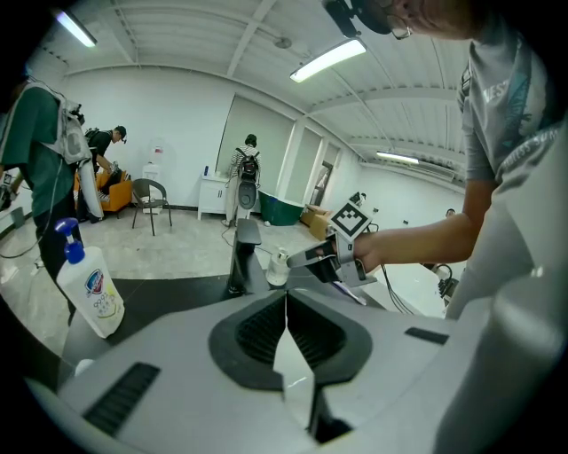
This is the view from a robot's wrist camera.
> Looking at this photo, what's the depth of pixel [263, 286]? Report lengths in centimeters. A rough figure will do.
Along the camera's viewing axis, pixel [263, 286] is 20 centimeters out.
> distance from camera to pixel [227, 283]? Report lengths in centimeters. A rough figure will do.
Seen from the camera, pixel [227, 283] lies at a depth of 31 centimeters.
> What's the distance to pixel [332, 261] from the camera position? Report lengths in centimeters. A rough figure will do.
Measured from the camera, pixel [332, 261] is 28 centimeters away.
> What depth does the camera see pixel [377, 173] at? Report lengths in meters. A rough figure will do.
The distance from the camera to pixel [377, 173] is 4.11 meters.
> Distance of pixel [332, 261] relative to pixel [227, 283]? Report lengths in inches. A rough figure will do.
A string stretched from pixel [227, 283] to pixel [332, 261] would measure 10 inches.
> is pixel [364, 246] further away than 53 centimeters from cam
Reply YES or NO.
NO
